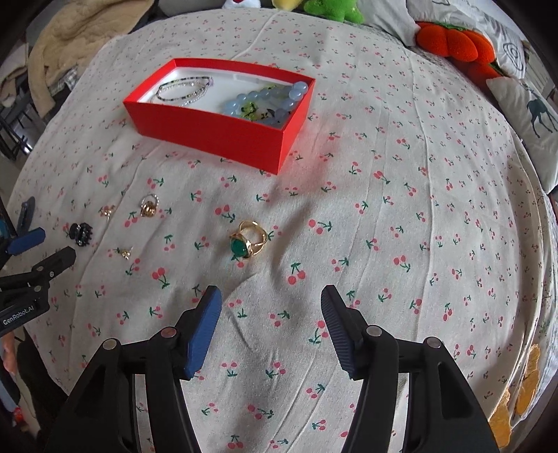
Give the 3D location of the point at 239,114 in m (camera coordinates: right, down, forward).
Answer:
(-0.031, -0.112, 0.174)

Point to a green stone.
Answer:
(247, 240)

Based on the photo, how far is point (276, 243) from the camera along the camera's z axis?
0.167m

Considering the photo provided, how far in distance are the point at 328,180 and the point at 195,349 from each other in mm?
167

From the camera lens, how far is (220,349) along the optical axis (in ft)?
0.429

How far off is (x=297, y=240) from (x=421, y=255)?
0.119m

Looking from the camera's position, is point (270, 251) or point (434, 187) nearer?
point (270, 251)

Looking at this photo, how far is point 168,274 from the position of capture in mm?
155

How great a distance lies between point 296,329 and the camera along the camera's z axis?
140mm

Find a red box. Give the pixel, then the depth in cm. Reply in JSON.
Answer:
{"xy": [209, 128], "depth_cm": 16.2}

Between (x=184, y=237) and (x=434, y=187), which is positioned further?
(x=434, y=187)

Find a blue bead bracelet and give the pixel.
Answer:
(275, 99)

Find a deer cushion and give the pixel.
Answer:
[530, 111]

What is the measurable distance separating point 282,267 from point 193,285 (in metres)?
0.070

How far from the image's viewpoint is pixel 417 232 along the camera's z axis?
17.1cm

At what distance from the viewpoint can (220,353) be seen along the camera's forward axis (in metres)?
0.129

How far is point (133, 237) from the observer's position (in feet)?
0.538

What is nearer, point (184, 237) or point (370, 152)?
point (184, 237)

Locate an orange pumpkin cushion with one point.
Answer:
[450, 41]

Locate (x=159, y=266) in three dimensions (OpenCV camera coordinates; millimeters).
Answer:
(-93, 25, 157)

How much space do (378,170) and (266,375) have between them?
0.686 ft

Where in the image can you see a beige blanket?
(66, 38)

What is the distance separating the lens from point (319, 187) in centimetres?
18.1
